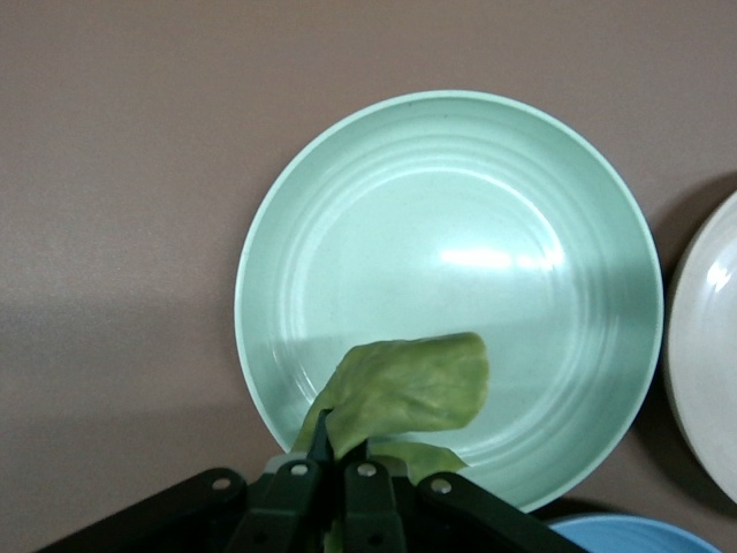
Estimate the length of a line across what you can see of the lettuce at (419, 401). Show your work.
True size ≈ 4.9 cm
Edge pixels: (330, 378), (474, 416)
Apparent size = √((474 - 330)² + (416 - 378)²) = 149 px
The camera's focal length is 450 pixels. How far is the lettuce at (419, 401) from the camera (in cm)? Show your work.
Distance = focal length × true size / apparent size = 450 × 4.9 / 149 = 14.8 cm
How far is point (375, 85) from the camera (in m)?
0.226
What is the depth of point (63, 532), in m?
0.211
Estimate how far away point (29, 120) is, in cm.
21.0
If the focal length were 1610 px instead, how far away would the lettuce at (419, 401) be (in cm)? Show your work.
Distance = focal length × true size / apparent size = 1610 × 4.9 / 149 = 52.9 cm
